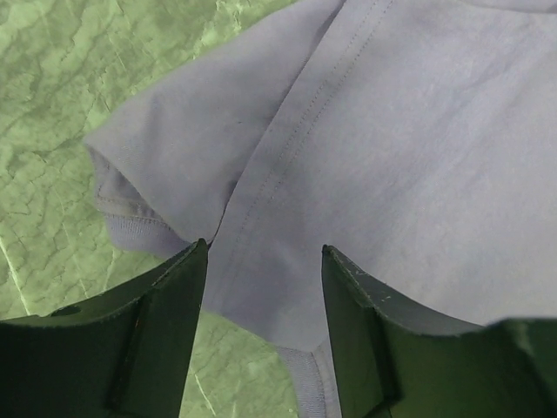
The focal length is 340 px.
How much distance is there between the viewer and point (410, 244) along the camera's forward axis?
0.20 meters

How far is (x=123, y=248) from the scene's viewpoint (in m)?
0.18

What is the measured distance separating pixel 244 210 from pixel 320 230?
0.143 ft

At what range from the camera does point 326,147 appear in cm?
17.8

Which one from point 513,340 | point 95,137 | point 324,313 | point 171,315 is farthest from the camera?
point 324,313

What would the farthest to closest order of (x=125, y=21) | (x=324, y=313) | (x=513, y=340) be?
1. (x=324, y=313)
2. (x=125, y=21)
3. (x=513, y=340)

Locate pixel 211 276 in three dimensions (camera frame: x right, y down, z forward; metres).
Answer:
(-0.035, 0.034, 0.179)

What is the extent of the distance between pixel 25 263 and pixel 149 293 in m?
0.14

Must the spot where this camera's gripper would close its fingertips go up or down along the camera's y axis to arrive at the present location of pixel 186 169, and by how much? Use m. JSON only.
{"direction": "up", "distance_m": 0.037}

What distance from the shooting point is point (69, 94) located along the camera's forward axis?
169 millimetres

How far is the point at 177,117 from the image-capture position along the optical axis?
153 millimetres

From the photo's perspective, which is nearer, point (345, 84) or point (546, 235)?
point (345, 84)

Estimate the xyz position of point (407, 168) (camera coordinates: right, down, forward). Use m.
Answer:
(0.072, -0.024, 0.188)

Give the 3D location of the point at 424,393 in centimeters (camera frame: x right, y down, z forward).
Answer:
(2.3, 2.9, 5.3)

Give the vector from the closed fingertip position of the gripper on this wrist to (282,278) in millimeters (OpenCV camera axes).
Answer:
(9, 19, 38)

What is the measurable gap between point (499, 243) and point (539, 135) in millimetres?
65

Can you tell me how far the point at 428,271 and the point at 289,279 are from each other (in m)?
0.08

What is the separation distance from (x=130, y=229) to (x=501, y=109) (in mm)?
211

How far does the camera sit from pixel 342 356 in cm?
10.2

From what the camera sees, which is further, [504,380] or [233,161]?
[233,161]

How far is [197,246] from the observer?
0.14 m

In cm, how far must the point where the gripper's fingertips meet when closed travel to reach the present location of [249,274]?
4.0

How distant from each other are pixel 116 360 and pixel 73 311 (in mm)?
16

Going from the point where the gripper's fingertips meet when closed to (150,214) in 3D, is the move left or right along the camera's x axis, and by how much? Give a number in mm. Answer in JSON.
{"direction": "left", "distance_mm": 58}

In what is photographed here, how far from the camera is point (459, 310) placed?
0.21 meters

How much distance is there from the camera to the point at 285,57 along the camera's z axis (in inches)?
6.49

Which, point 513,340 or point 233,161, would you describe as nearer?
point 513,340
